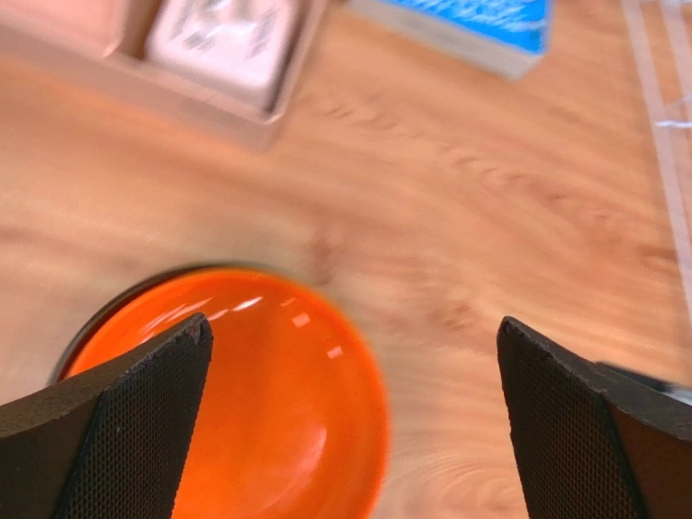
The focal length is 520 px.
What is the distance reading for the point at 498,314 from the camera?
0.33m

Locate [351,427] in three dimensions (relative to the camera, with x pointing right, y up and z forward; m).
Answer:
(0.003, -0.089, 0.277)

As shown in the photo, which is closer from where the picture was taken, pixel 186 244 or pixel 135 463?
pixel 135 463

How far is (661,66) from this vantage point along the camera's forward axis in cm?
41.9

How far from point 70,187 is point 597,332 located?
33.2 cm

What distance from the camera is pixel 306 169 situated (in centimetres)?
30.9

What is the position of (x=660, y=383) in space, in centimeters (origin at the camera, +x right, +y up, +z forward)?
(21.7, -8.5, 35.2)

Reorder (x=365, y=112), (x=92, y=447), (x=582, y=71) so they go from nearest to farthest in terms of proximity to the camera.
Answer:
(x=92, y=447) → (x=365, y=112) → (x=582, y=71)

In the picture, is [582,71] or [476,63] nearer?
[476,63]

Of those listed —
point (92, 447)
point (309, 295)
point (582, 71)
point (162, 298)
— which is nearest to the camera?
point (92, 447)

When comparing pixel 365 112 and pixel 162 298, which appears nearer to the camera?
pixel 162 298

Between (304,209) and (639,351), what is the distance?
0.824 ft

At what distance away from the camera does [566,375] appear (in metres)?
0.10

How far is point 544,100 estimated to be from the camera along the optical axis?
14.75 inches

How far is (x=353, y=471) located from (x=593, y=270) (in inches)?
8.46

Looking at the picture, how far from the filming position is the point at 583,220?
0.36m

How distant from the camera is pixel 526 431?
0.12 meters

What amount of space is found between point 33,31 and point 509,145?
0.28 m

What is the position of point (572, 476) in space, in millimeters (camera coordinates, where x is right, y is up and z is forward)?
(42, -41, 96)

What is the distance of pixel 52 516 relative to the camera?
0.07 metres

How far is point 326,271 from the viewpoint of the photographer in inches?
11.80

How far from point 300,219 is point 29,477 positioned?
0.24 meters

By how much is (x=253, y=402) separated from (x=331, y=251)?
0.09m
